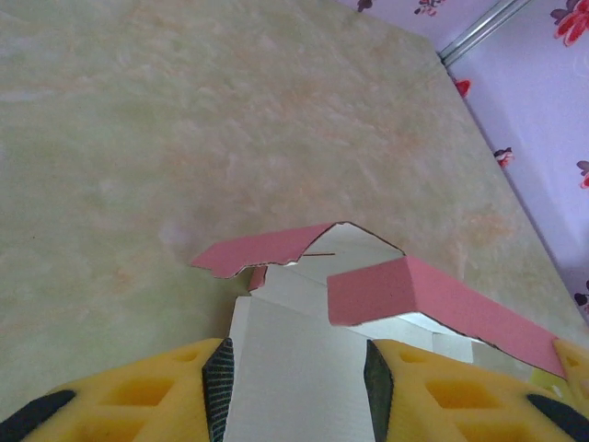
What's the distance from my viewpoint to point (72, 354)?
Answer:
Depth: 17 cm.
Relative to point (34, 298), how far back does point (357, 70) sit?
Answer:
30 cm behind.
Okay, point (126, 67) versus point (374, 131): which one's closer to the camera?
Answer:
I'd say point (126, 67).
Estimate the camera's range to point (438, 337).
Answer:
About 33 cm from the camera.
If I drew a straight line from point (374, 131) to point (34, 298), how long would it be?
Answer:
Best guess: 37 cm.
